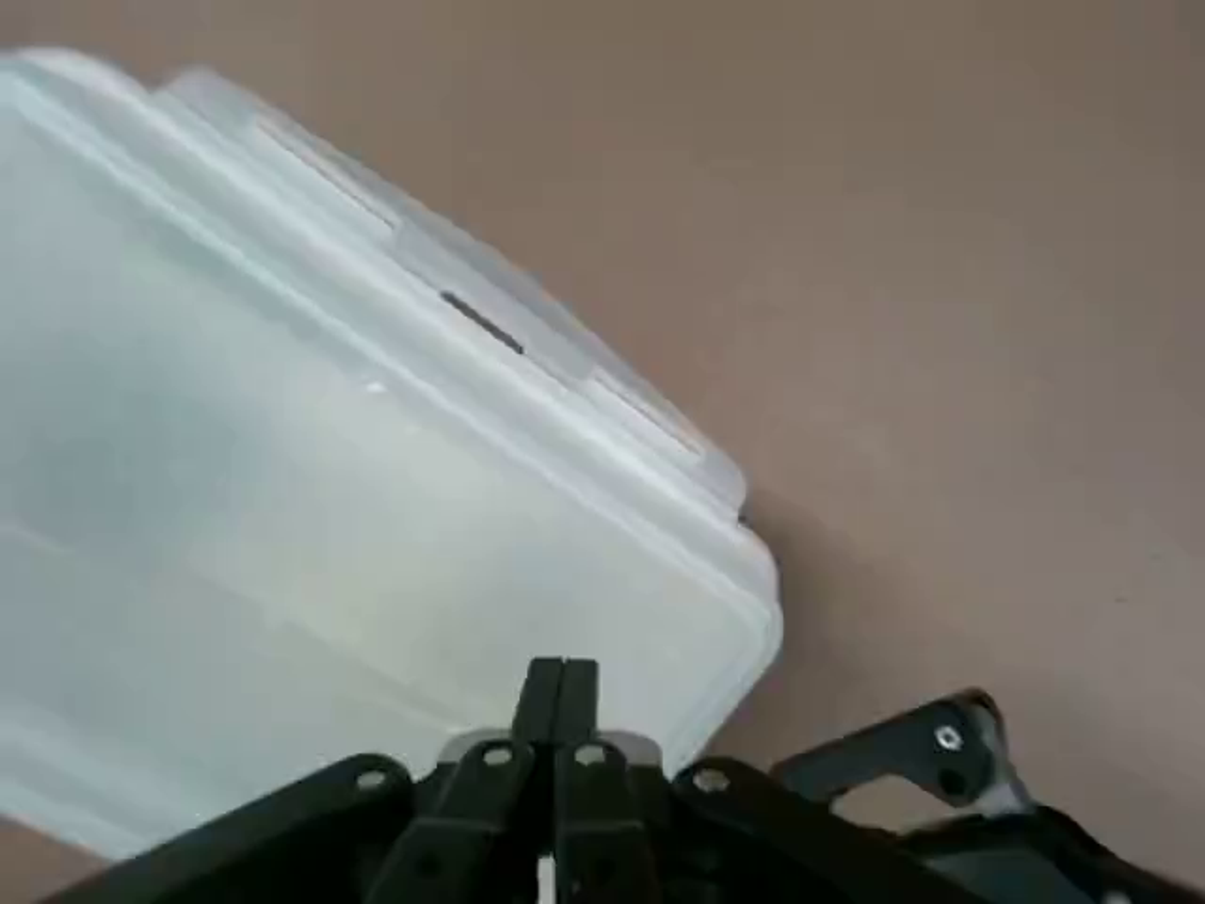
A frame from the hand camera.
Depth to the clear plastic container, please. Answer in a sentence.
The distance between the camera and the clear plastic container comes out to 25.3 centimeters.
